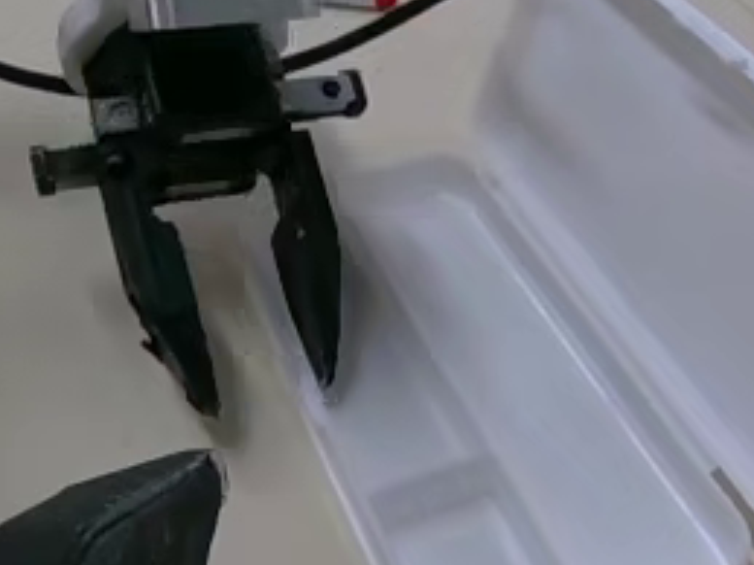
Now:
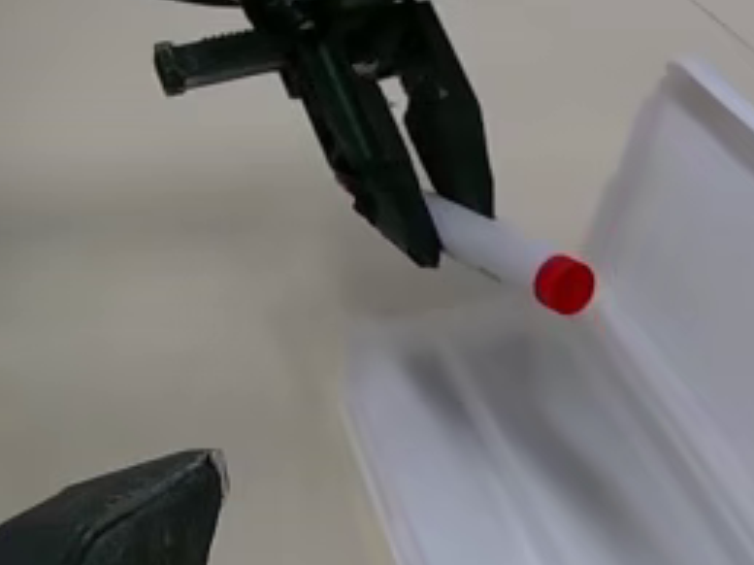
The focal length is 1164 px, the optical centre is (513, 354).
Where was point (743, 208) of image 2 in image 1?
[629, 61]
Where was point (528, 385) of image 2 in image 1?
[424, 246]
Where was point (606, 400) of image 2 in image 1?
[502, 257]
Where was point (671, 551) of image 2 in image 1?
[567, 395]
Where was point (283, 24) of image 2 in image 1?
moved
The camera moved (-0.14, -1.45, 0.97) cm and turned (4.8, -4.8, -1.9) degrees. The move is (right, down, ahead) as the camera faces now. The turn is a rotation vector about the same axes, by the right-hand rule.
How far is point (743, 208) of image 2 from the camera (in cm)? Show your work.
Same point in image 1: (629, 61)
Lens distortion: small
Corrected for the turn = (629, 61) rotated by (-4.8, 4.8, 1.9) degrees = (734, 165)
Disparity in y = 165 - 208 = -43 px
Pixels from centre = 165 - 354 = -189 px
Depth = (focal length * move down - pixels from centre * move ahead) / disparity = (1164 * (-1.45) - (-189) * 0.97) / (-43) = (-1687.8 - (-183.33)) / (-43) = -1504.47 / (-43) = 35.0 cm
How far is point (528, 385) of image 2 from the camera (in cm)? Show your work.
Same point in image 1: (424, 246)
Lens distortion: small
Corrected for the turn = (424, 246) rotated by (-4.8, 4.8, 1.9) degrees = (524, 343)
Disparity in y = 343 - 385 = -42 px
Pixels from centre = 343 - 354 = -11 px
Depth = (focal length * move down - pixels from centre * move ahead) / disparity = (1164 * (-1.45) - (-11) * 0.97) / (-42) = (-1687.8 - (-10.67)) / (-42) = -1677.13 / (-42) = 39.9 cm
